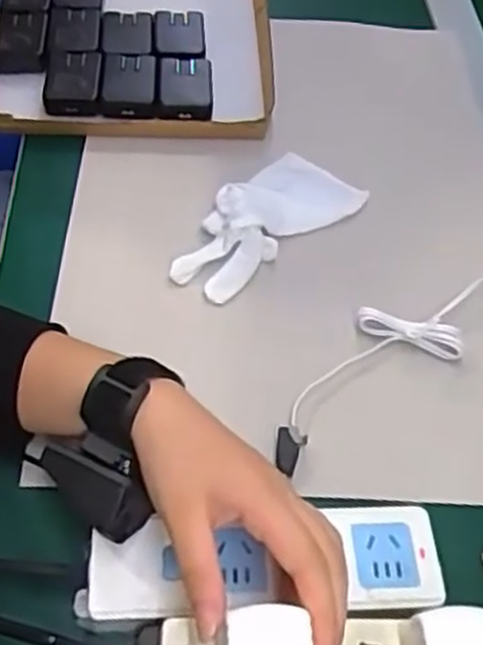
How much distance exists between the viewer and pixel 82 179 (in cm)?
63.7

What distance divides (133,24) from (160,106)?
0.112 meters

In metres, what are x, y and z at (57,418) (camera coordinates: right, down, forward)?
(-0.107, 0.054, 0.454)

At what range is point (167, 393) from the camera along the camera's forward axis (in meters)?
0.431

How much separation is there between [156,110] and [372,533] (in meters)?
0.366

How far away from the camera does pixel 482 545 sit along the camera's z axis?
483 mm

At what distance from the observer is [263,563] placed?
1.457 feet

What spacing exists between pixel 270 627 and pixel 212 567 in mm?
37

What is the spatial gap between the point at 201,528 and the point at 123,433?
73 millimetres

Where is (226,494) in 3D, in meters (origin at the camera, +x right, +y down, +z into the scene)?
(-0.008, 0.082, 0.393)

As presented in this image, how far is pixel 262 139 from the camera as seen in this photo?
64.7cm

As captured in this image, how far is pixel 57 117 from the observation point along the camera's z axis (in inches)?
24.36

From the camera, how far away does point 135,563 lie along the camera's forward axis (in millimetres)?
434

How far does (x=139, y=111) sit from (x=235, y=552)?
1.173 feet

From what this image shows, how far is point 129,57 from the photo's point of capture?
63.9cm

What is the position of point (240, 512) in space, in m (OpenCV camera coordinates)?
(-0.001, 0.090, 0.391)

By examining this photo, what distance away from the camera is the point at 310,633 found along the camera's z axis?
365 millimetres
